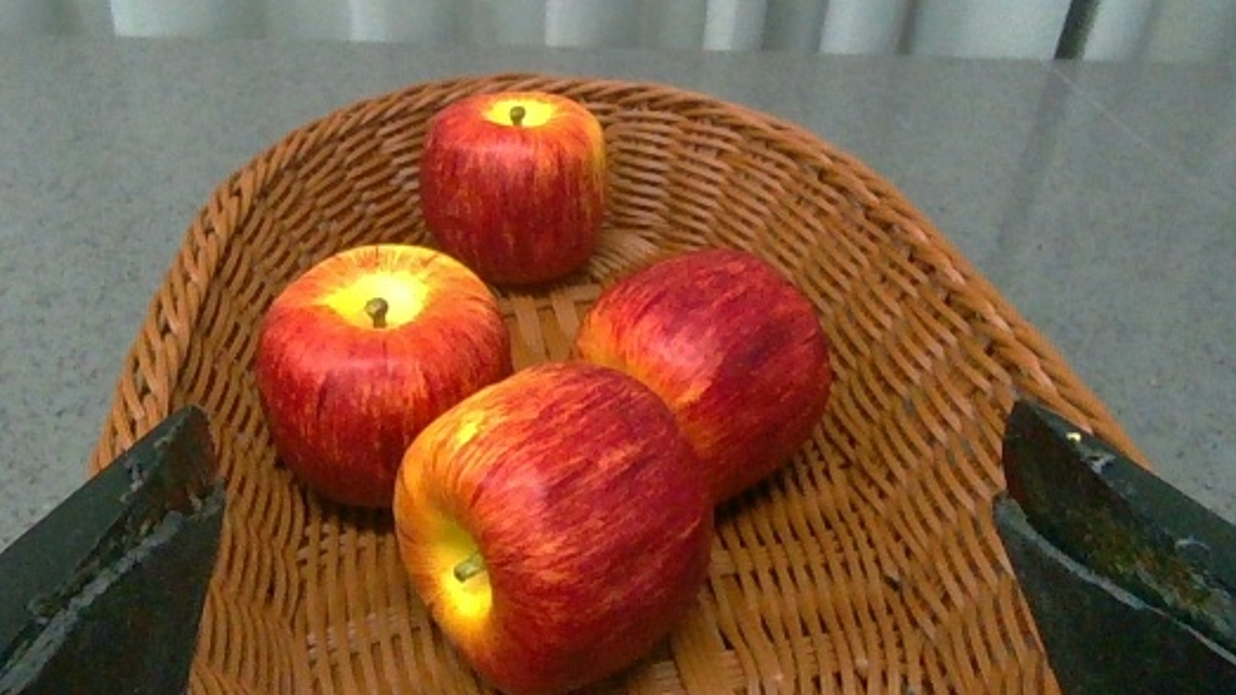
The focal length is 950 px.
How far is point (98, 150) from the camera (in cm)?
49.2
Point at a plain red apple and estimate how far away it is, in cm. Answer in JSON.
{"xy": [712, 362], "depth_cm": 24.0}
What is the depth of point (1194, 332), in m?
0.369
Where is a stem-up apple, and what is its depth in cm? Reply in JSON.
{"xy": [379, 367], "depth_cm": 23.5}
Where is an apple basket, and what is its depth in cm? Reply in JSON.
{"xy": [863, 585], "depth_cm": 24.9}
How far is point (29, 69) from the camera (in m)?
0.593
